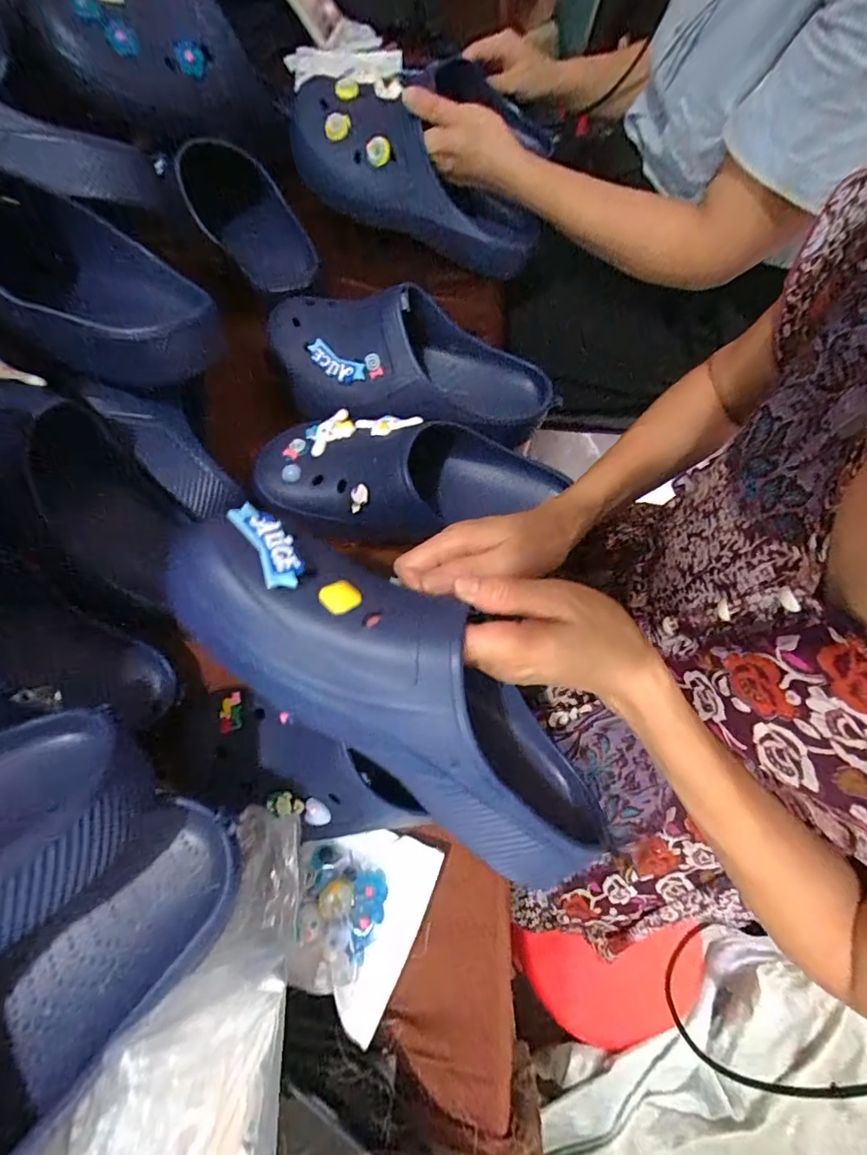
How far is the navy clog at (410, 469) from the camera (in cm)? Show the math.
Edges: (256, 459), (560, 493)
True size ≈ 26.6 cm
Size in pixels = sqrt((560 - 256)^2 + (493 - 459)^2) = 306 px
Focal length ≈ 500 px
Distance from the camera = focal length * true size / size in pixels = 500 * 26.6 / 306 = 43.5 cm
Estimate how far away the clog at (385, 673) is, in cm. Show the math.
Edges: (182, 534), (605, 844)
True size ≈ 29.7 cm
Size in pixels = sqrt((605 - 182)^2 + (844 - 534)^2) = 524 px
Distance from the camera = focal length * true size / size in pixels = 500 * 29.7 / 524 = 28.3 cm
